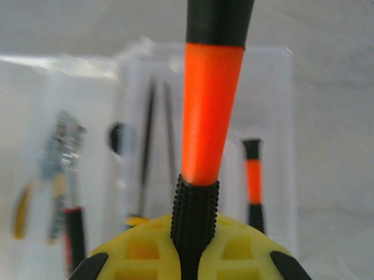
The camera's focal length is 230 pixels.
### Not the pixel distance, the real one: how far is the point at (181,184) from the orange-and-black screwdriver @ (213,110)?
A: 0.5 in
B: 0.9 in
B

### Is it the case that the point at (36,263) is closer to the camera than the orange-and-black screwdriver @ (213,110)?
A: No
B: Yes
A

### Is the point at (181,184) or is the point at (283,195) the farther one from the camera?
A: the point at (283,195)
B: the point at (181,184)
A

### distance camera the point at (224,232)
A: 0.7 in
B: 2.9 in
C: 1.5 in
B

